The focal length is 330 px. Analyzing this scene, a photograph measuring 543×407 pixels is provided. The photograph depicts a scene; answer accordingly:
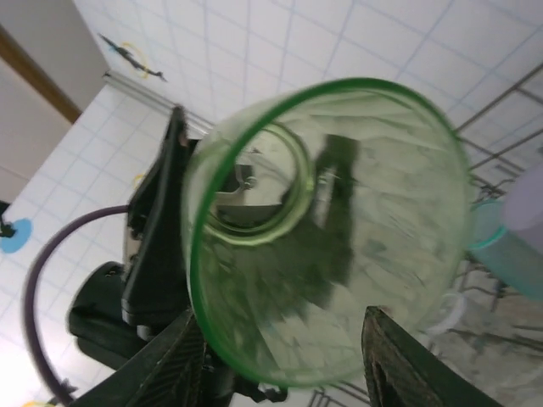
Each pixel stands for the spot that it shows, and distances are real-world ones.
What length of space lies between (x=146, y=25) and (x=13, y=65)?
1595 mm

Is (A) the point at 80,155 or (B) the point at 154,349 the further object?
(A) the point at 80,155

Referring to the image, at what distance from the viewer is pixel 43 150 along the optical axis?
7.334 feet

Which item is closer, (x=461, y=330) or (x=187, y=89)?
(x=461, y=330)

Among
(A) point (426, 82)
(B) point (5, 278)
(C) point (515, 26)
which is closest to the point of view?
(C) point (515, 26)

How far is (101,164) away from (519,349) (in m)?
0.943

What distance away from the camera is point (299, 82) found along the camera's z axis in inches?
22.47

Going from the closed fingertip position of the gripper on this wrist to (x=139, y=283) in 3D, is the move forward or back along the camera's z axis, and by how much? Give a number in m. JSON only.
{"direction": "forward", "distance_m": 0.036}

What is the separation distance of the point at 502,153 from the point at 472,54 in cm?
17.4

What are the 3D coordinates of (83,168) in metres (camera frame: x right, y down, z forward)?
(-0.509, -0.095, 0.877)

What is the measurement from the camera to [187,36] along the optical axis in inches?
24.28

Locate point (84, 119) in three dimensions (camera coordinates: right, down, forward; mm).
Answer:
(-525, -234, 907)

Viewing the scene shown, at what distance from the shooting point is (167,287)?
0.446 feet

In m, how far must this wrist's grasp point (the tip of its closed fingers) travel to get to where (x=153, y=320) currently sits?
0.072

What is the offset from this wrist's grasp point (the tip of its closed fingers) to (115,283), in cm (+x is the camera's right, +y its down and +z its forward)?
(-11.1, 2.0, 13.2)

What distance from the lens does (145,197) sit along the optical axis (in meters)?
0.160

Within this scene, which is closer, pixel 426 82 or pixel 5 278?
pixel 426 82

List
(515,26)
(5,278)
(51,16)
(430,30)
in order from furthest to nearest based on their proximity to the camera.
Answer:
(51,16)
(5,278)
(430,30)
(515,26)

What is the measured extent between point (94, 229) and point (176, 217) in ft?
2.747

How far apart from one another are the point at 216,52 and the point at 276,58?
0.436 ft

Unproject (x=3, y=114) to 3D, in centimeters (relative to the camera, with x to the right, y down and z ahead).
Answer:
(-150.7, -49.6, 182.6)

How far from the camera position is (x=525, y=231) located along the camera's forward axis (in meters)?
0.222

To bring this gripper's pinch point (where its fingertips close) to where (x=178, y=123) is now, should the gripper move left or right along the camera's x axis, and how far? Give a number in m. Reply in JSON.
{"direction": "left", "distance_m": 0.036}

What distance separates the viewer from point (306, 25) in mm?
455

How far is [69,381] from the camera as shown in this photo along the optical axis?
0.764 m

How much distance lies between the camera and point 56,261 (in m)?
0.820

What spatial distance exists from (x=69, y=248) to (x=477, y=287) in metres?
0.883
